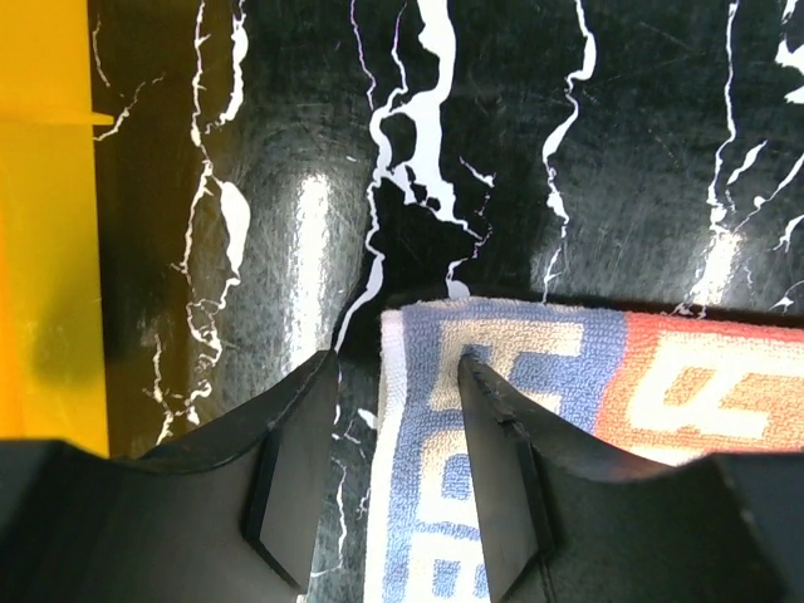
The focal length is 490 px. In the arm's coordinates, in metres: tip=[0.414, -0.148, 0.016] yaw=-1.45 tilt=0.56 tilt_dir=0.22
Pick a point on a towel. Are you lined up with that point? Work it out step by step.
Towel: pixel (668, 388)
Where the gripper would land: (397, 369)
Gap right in the image ≈ 0.081 m
Gap up in the image ≈ -0.003 m
Image right, in the arm's axes = (cos(yaw), sin(yaw)) = (cos(-1.45), sin(-1.45)) = (0.121, -0.993)
Image up, in the arm's axes = (-sin(yaw), cos(yaw)) = (0.993, 0.121)
Move = gap right × image right + gap up × image up = 0.081 × (0.121, -0.993) + (-0.003) × (0.993, 0.121) = (0.007, -0.081) m
New position = tip + move = (0.414, -0.148) + (0.007, -0.081) = (0.421, -0.229) m
Distance to move = √(0.007² + (-0.081)²) = 0.081 m
Lined up (within 0.02 m)? 0.081 ≥ 0.02, so no
